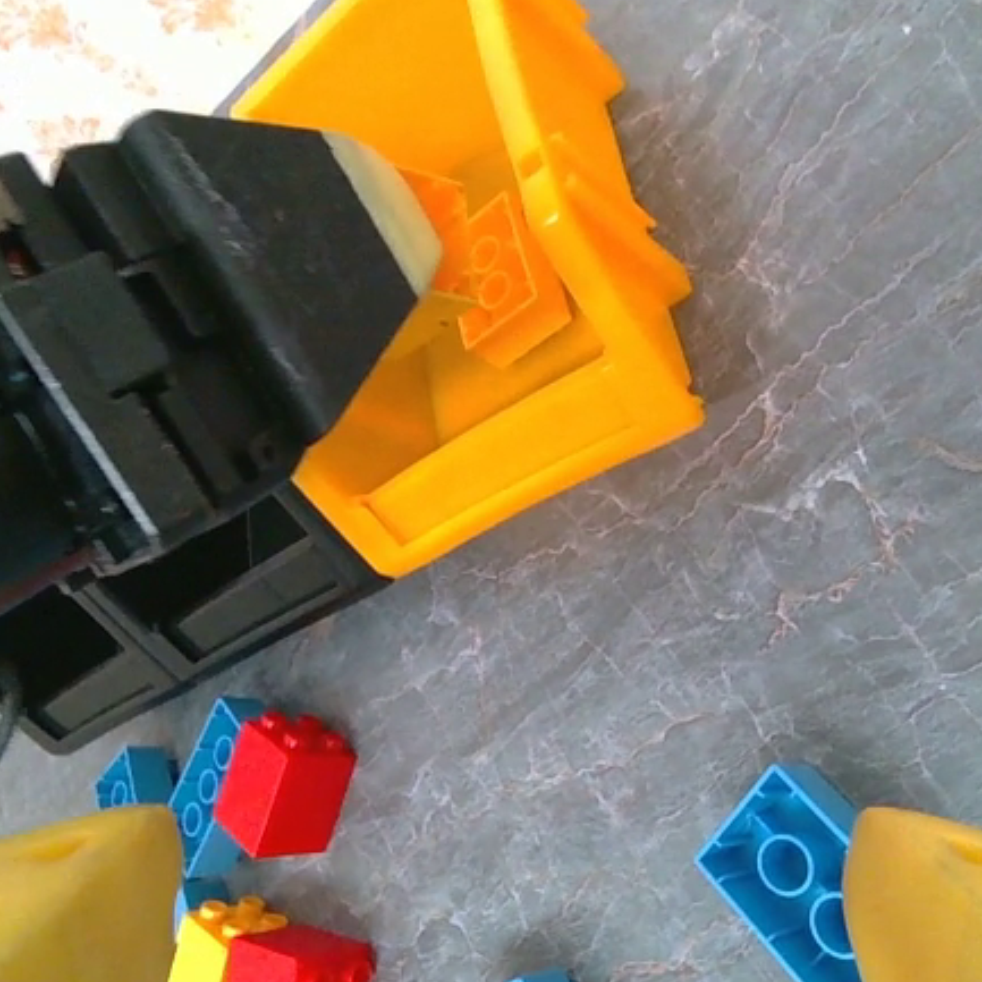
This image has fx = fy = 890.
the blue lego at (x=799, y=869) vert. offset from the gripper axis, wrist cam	0.085 m down.
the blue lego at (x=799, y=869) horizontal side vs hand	Right.
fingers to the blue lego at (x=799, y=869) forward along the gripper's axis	0.075 m.
